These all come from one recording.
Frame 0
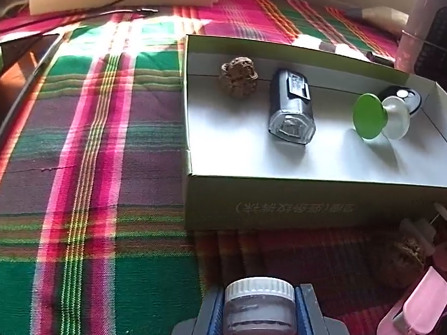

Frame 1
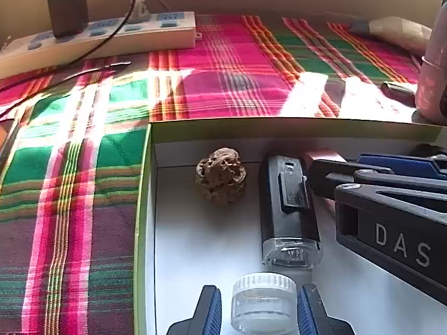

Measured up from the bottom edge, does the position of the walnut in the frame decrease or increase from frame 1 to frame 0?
Increase

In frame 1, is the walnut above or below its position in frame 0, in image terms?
Below

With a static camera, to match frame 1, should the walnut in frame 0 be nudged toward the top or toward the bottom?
Toward the bottom

